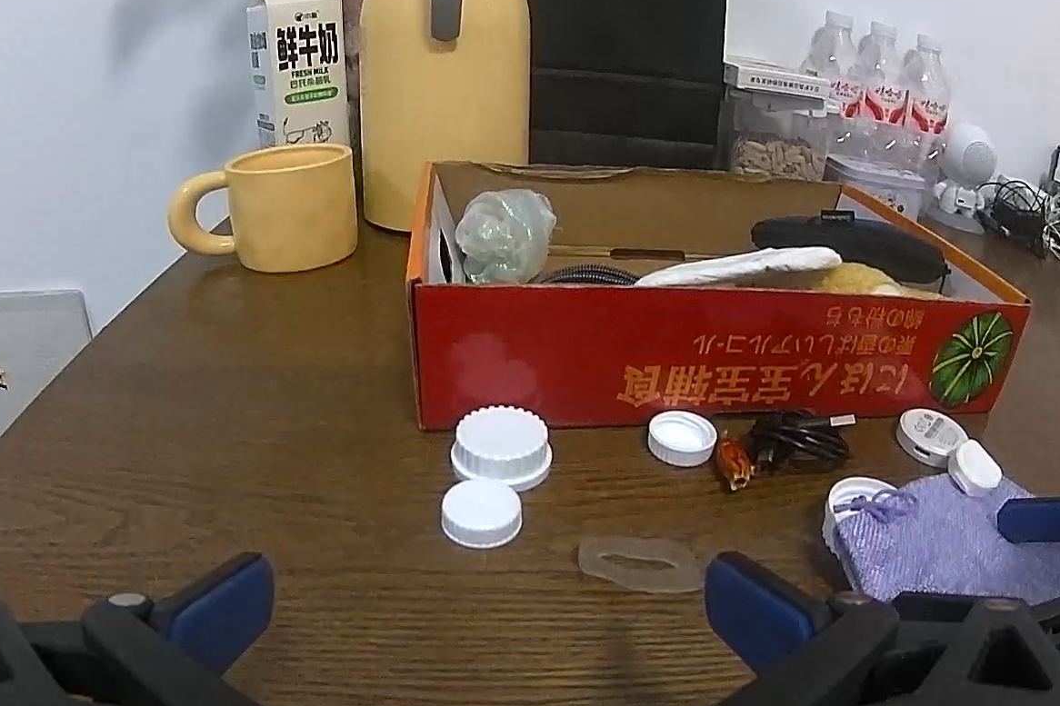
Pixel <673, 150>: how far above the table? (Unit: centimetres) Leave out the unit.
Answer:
5.3
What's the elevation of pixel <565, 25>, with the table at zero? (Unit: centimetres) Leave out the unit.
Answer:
16.9
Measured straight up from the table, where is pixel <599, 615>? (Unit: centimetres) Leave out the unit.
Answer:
0.0
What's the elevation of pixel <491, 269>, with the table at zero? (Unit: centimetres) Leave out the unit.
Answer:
1.7
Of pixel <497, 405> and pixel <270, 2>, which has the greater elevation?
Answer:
pixel <270, 2>
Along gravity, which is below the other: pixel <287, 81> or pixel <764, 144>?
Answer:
pixel <764, 144>
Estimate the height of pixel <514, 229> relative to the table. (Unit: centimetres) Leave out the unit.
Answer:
4.4
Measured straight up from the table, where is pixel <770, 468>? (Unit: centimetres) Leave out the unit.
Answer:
0.0
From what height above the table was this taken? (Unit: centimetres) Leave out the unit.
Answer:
17.4
